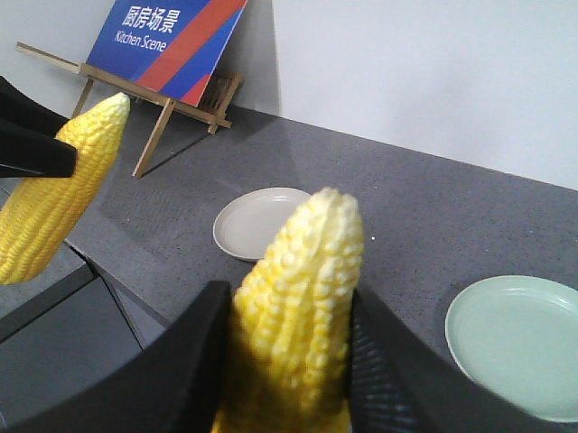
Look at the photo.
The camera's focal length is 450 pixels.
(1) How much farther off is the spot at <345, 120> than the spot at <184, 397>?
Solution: 38.0 inches.
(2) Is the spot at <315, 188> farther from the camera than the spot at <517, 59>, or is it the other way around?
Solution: The spot at <315, 188>.
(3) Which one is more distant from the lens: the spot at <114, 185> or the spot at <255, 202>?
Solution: The spot at <114, 185>.
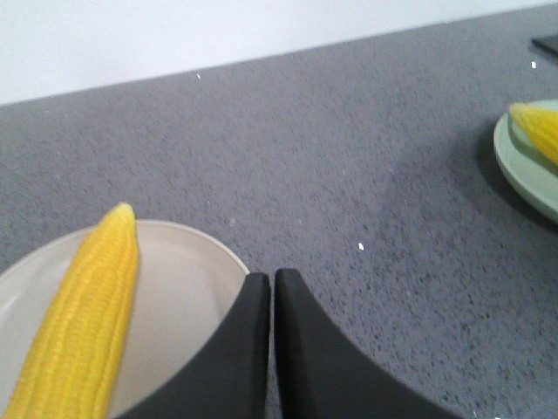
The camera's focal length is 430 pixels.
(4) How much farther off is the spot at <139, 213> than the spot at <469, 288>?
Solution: 2.2 inches.
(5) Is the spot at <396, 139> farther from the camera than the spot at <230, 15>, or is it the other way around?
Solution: The spot at <230, 15>.
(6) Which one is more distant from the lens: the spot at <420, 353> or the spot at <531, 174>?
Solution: The spot at <531, 174>.
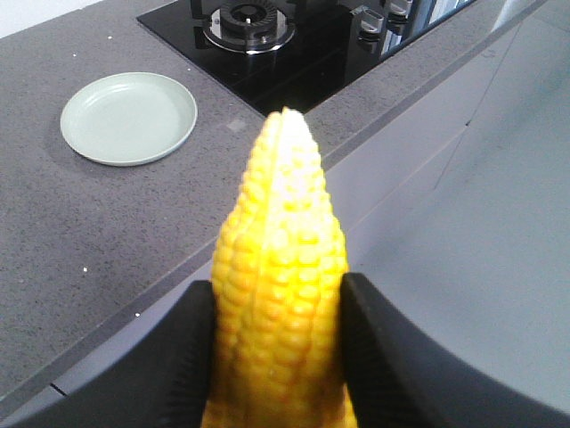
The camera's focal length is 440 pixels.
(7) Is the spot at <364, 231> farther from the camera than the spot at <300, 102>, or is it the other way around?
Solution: The spot at <364, 231>.
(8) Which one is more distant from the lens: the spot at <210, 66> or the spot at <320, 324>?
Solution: The spot at <210, 66>.
